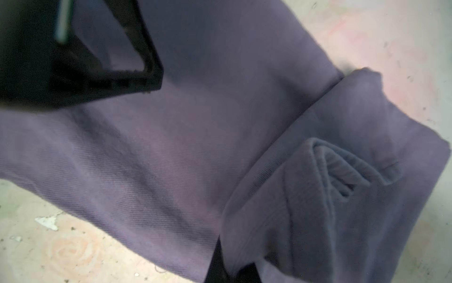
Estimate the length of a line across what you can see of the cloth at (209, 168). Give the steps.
Actual size ≈ 25.1 cm
Edge pixels: (157, 264), (293, 16)
Apparent size = √((293 - 157)² + (264 - 16)²) = 283 px
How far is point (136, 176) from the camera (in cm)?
12.0
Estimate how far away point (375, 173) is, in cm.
16.6
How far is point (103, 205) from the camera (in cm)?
11.9
